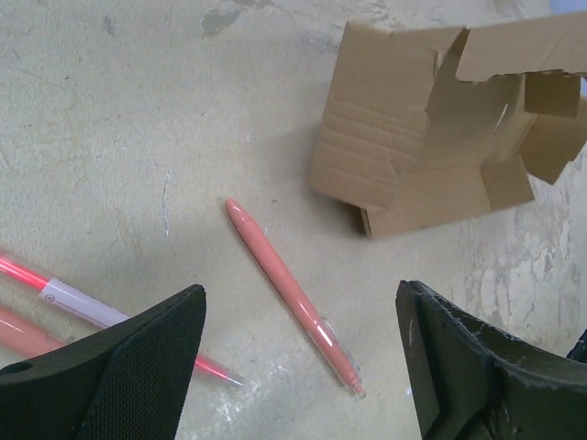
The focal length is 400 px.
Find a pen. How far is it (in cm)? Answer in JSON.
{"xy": [315, 324], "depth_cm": 23.6}
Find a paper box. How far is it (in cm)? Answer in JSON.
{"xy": [495, 109], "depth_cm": 30.9}
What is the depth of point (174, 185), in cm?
21.1
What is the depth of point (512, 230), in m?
0.402
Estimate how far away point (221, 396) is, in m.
0.204
